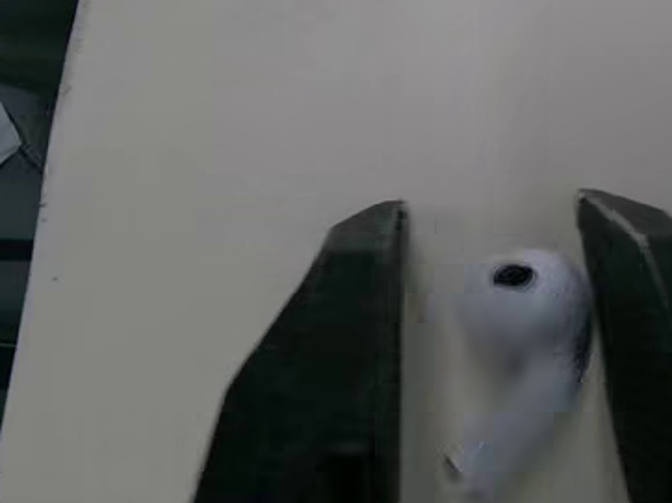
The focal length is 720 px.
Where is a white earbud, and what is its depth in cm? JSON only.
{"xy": [528, 297], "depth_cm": 9.0}
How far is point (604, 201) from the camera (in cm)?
9.5
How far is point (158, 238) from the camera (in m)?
0.106
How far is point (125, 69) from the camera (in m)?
0.109
